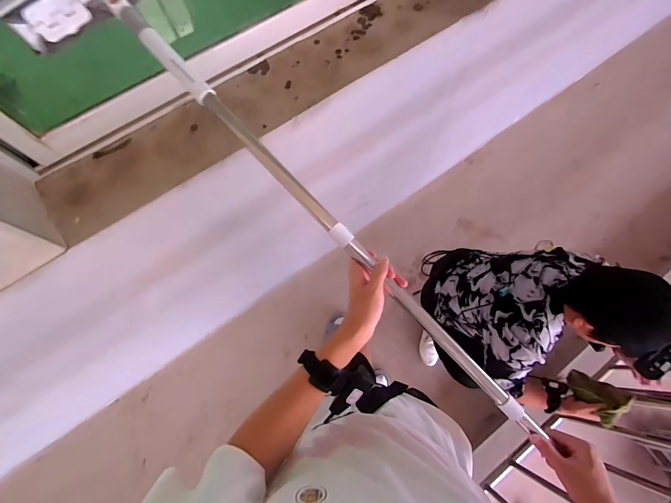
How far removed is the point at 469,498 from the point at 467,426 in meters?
1.282

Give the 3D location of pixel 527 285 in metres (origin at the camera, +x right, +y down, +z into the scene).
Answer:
(0.569, 0.101, 0.934)

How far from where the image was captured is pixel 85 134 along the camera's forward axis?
65.2 centimetres

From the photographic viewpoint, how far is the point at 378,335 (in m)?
1.486

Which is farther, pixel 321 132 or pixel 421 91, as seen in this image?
pixel 421 91

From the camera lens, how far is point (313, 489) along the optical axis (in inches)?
10.88

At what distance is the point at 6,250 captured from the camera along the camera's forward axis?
55.3 cm

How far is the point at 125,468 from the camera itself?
150.0cm

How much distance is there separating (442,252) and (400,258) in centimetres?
45.2

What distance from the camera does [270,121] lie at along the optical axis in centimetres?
73.2

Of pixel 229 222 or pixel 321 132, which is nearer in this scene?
pixel 321 132

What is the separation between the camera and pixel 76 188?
0.681 meters

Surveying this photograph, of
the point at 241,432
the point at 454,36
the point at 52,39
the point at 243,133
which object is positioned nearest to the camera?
the point at 241,432

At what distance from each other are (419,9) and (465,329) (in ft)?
3.371

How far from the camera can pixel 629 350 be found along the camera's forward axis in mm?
749

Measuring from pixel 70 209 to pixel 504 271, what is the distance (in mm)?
1168

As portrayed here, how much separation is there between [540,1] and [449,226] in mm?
1113

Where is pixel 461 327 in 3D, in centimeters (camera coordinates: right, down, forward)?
(47.2, 28.6, 117.4)

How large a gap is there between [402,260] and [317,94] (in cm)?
104.2

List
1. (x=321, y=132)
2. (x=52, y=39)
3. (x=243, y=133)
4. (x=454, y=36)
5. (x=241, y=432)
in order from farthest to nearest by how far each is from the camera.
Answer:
(x=454, y=36)
(x=321, y=132)
(x=52, y=39)
(x=243, y=133)
(x=241, y=432)

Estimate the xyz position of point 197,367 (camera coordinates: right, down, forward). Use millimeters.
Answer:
(-638, 538, 1454)

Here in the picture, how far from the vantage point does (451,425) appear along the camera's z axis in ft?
2.032

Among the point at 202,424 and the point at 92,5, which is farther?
the point at 202,424
